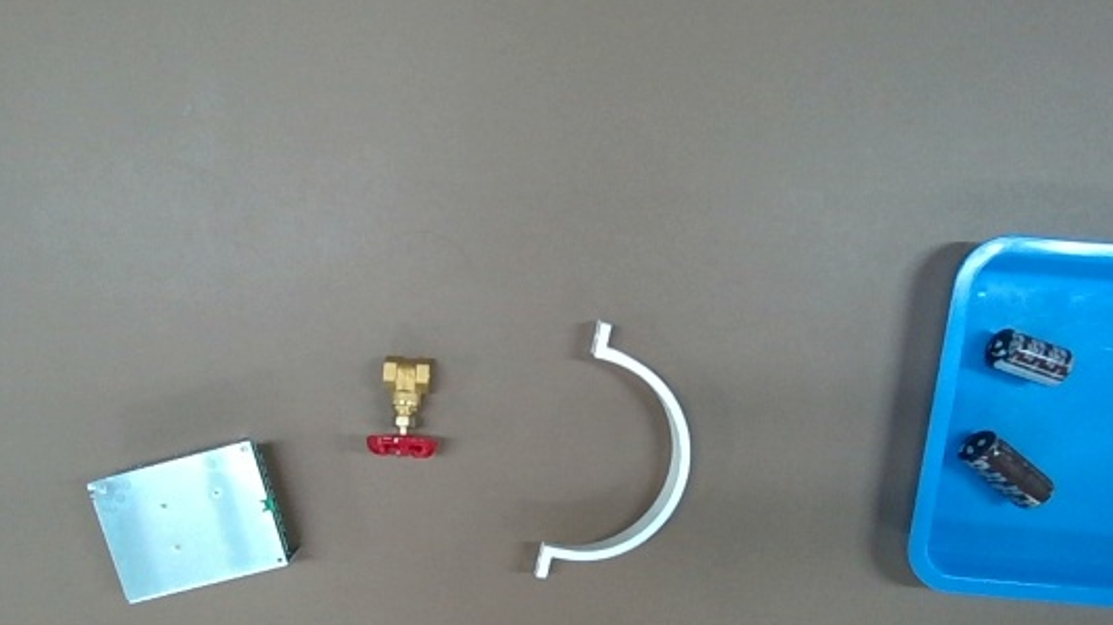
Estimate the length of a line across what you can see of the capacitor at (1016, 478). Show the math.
True size ≈ 6.9 cm
Endpoints: (968, 437), (1042, 501)
Apparent size = √((1042 - 968)² + (501 - 437)²) = 98 px
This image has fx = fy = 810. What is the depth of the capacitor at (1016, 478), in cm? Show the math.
Distance from the camera = focal length · true size / apparent size = 810 · 6.9 / 98 = 57.0 cm
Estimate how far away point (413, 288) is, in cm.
60.7
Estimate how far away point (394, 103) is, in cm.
58.6
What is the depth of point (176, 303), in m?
0.613
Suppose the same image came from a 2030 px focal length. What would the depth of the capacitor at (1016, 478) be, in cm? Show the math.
Distance from the camera = focal length · true size / apparent size = 2030 · 6.9 / 98 = 142.9 cm
